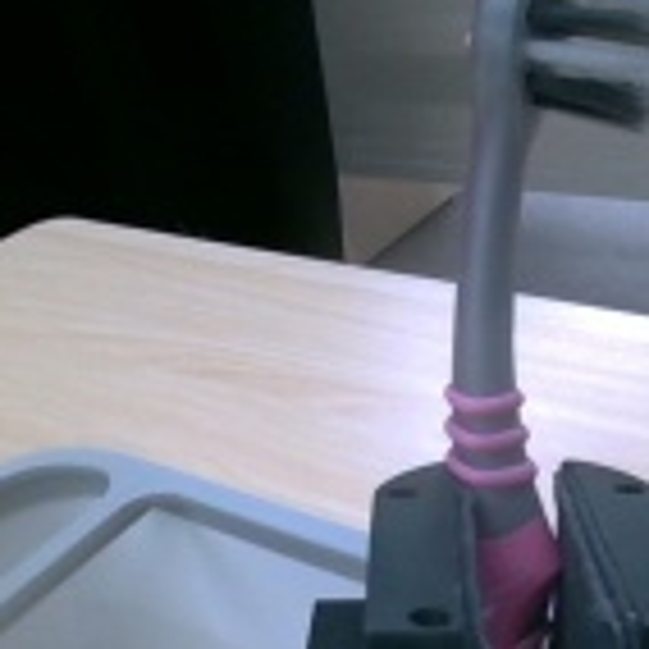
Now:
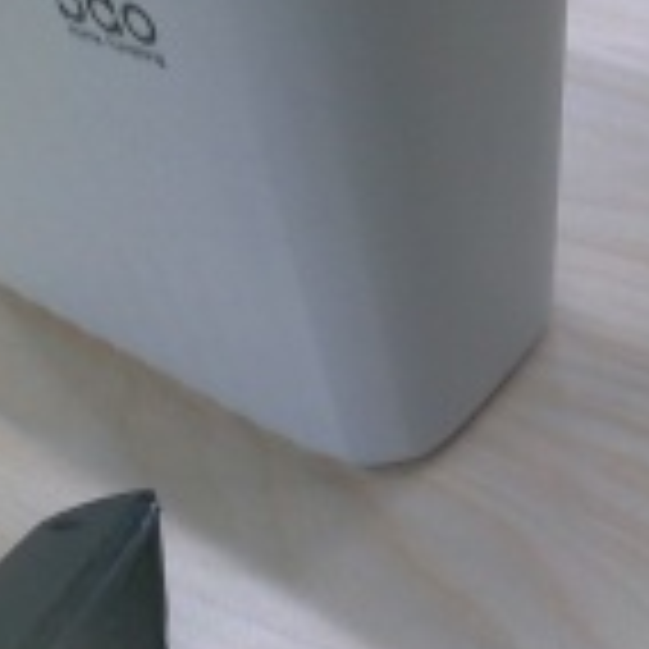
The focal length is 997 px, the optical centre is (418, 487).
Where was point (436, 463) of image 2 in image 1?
out of view
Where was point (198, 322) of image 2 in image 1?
out of view
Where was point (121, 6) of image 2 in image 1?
out of view
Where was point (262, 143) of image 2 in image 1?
out of view
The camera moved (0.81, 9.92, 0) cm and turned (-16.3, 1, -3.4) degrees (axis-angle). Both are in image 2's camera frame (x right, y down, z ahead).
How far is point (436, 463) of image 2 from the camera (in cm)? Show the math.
Match in image 1: out of view, so can't triangulate
Depth by eye ≈ 20.2 cm
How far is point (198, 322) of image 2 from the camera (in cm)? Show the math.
Match in image 1: out of view, so can't triangulate
Depth by eye ≈ 18.7 cm
